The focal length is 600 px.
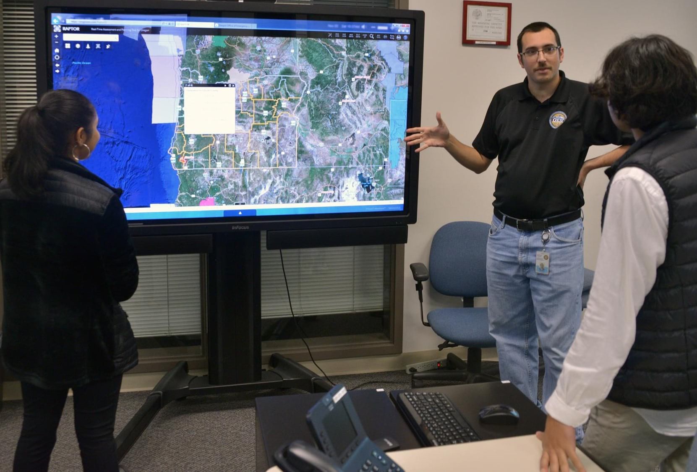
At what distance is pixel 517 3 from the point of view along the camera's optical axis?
3.51 meters

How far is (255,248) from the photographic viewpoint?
9.59ft

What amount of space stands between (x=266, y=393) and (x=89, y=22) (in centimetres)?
200

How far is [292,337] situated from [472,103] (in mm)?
1746

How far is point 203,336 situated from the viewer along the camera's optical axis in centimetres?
344

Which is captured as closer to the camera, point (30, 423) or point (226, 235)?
point (30, 423)

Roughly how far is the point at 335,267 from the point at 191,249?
1.11m

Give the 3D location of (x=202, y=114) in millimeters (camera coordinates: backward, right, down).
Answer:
(-2633, -639, -531)

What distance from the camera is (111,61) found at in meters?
2.53

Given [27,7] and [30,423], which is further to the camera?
[27,7]

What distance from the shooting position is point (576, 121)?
2.39 meters

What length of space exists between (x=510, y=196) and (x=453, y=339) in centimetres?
88

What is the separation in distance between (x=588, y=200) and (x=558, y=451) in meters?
2.96

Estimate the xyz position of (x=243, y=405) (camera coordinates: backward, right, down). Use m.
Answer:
(-3.12, -0.54, 0.88)

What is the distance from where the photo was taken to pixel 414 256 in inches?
140

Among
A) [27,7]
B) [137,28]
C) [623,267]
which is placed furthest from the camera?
[27,7]

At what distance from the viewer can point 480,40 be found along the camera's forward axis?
11.4 feet

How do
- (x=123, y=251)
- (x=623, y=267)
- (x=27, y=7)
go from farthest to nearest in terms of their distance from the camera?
1. (x=27, y=7)
2. (x=123, y=251)
3. (x=623, y=267)

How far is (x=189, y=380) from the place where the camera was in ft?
9.93

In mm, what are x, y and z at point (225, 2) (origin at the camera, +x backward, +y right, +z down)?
(-2549, -522, -990)

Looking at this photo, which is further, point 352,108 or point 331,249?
point 331,249

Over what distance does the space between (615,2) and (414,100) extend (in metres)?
1.76

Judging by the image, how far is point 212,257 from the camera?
290 centimetres
